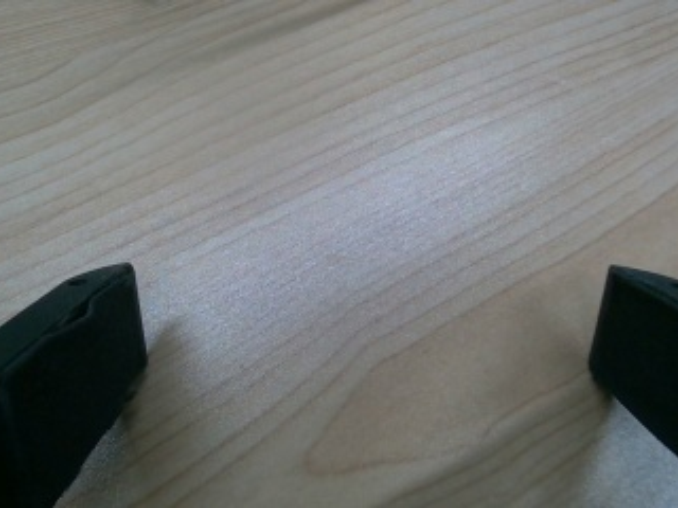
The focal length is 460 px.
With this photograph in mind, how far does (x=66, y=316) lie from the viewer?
0.215 ft

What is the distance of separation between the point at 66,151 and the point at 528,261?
11.9 centimetres

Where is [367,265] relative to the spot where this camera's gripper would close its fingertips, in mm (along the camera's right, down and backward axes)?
(2, -5, 7)

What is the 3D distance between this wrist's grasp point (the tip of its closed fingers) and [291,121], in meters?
0.05

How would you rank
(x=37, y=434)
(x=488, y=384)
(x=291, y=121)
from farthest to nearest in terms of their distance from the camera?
(x=291, y=121) > (x=488, y=384) > (x=37, y=434)

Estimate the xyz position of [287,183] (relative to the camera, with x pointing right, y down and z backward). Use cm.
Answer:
(-1.3, -1.8, -11.6)

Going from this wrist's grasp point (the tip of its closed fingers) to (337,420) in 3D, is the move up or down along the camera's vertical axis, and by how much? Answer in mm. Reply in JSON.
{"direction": "down", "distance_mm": 25}

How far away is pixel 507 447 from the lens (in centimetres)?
9.0

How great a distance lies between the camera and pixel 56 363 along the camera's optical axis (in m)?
0.06

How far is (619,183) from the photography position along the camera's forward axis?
0.12m

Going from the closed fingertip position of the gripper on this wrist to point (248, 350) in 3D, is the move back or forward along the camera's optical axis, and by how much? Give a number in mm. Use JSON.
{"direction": "back", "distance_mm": 17}

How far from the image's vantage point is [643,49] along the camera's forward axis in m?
0.14

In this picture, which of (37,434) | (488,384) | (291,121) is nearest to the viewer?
(37,434)

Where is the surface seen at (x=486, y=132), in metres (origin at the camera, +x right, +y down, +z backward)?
(0.040, -0.033, -0.125)

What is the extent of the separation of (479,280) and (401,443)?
0.131 feet

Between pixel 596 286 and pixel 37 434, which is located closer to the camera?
pixel 37 434

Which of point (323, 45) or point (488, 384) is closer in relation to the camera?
point (488, 384)

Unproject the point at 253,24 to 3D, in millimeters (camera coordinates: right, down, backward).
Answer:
(-27, -71, -141)

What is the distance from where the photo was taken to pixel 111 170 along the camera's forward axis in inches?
4.54

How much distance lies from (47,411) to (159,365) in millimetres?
34

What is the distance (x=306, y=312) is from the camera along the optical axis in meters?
0.10

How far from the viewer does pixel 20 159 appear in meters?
0.12

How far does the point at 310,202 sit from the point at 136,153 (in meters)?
0.05

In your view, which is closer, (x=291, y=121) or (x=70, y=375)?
(x=70, y=375)

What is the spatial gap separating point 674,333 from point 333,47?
0.11 meters

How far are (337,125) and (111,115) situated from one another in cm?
6.2

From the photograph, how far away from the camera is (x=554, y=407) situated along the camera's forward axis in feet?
0.31
